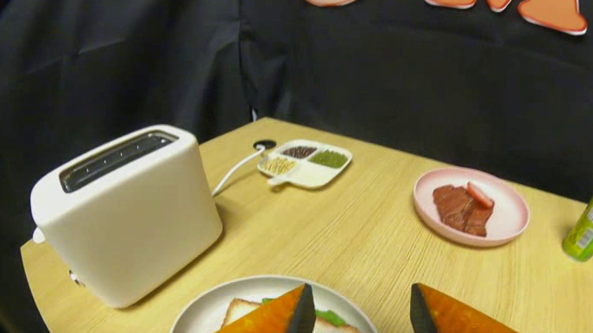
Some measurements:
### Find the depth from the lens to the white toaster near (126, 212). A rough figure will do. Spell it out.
twenty-four centimetres

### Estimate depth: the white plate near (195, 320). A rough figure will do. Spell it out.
twenty-three centimetres

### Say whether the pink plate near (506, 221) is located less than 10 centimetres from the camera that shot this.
no

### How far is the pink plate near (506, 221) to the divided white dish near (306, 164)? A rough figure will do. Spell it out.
thirty-seven centimetres

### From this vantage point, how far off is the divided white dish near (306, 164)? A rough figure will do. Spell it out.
fifty-four centimetres

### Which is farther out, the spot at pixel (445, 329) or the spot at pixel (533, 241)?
the spot at pixel (533, 241)

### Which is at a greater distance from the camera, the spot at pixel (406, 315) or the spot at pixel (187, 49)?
the spot at pixel (187, 49)

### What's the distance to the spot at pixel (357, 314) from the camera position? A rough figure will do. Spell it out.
twenty-two centimetres

